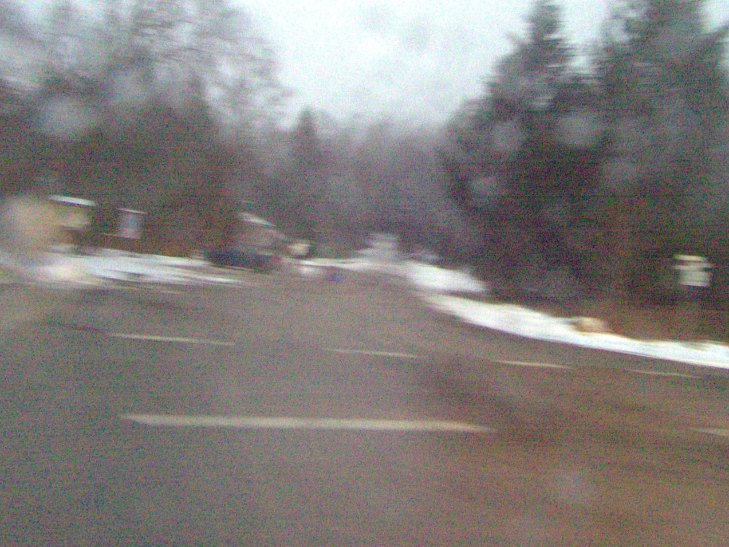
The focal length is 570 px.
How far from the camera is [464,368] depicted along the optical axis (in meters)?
8.52

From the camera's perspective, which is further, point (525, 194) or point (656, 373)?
point (525, 194)

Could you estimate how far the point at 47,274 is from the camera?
14.7 meters

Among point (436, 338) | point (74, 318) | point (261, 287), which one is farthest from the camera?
point (261, 287)

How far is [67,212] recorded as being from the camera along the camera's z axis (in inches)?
999

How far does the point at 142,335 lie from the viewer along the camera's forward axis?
8.20m

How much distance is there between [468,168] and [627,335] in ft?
60.9

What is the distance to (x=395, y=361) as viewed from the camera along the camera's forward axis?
333 inches

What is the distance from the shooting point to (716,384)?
9.89 meters

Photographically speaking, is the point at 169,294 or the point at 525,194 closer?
the point at 169,294

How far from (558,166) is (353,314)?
21.1m

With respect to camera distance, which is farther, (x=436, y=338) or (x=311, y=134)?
(x=311, y=134)

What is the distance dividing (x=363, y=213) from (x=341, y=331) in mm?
47847

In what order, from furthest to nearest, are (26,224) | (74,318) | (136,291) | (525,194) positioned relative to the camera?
(525,194)
(26,224)
(136,291)
(74,318)

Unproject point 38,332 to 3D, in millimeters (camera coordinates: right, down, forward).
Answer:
(-4183, 728, 7706)

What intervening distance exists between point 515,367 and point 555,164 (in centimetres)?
2689

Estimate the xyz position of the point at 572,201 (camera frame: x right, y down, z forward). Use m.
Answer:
(12.19, -4.04, 32.05)

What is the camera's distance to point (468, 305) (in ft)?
85.4

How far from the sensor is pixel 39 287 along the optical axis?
42.1ft

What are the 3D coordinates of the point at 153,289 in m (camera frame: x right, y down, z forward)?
(-5.42, 0.40, 15.21)

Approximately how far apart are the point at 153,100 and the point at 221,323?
1850cm

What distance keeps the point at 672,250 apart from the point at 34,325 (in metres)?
27.9

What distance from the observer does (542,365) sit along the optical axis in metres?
9.62
